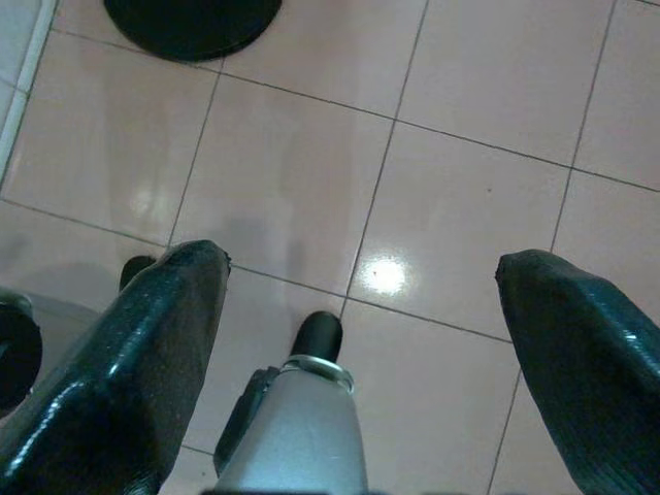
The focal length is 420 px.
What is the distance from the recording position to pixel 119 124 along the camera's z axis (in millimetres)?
679

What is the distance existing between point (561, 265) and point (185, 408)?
77 millimetres

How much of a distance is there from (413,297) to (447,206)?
0.157 metres

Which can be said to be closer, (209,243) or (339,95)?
(209,243)

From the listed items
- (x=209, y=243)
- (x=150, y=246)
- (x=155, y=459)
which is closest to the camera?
(x=155, y=459)

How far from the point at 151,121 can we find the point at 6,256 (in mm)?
318

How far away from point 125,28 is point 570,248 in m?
0.804

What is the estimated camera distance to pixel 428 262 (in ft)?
2.200

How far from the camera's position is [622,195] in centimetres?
67.8

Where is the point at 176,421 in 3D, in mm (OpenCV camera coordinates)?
(-27, 32, 74)

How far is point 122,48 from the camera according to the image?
26.97 inches

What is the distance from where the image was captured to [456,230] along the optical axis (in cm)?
67.4

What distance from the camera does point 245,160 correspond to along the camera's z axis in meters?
0.676

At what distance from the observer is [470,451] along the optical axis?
651 millimetres

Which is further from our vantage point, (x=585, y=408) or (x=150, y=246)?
(x=150, y=246)

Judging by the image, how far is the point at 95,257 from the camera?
2.193 ft

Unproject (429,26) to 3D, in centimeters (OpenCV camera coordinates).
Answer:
(16.4, -35.9, 69.0)

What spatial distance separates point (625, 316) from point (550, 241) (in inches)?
26.85

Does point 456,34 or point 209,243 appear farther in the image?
point 456,34

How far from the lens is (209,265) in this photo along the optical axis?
0.086 meters

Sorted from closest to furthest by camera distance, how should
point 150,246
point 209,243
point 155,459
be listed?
point 155,459, point 209,243, point 150,246

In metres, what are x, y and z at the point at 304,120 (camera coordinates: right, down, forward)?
(-0.042, -0.200, 0.680)

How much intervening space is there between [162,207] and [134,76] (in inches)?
8.76
